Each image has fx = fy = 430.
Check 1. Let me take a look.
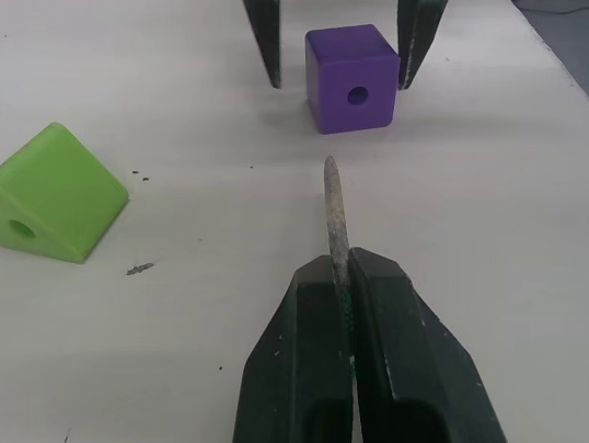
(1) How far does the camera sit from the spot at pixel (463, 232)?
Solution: Around 5.0 in
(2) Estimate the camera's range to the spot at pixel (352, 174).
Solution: Around 5.8 in
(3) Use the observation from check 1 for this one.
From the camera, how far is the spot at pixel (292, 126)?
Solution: Around 6.6 in
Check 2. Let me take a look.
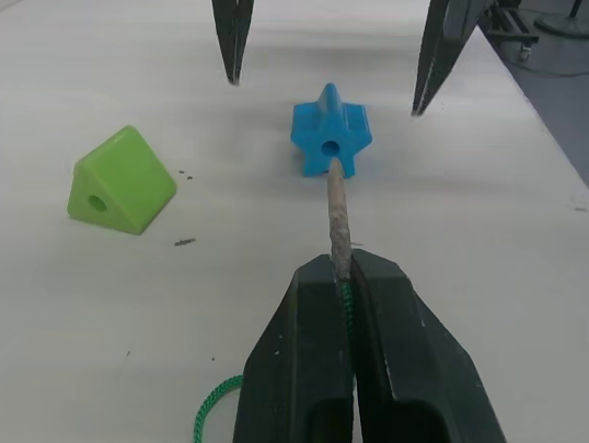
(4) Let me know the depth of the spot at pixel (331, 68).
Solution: Around 10.8 in
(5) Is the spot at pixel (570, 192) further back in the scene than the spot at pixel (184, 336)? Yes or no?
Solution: Yes
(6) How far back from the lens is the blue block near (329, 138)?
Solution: Around 6.9 in
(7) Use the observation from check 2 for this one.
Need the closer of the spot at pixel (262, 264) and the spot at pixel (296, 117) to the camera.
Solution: The spot at pixel (262, 264)
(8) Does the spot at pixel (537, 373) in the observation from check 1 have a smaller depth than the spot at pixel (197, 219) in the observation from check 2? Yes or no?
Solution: Yes
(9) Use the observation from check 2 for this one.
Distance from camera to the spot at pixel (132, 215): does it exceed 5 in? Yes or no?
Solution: Yes
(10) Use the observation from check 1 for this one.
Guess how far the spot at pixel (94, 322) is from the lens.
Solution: Around 4.4 in
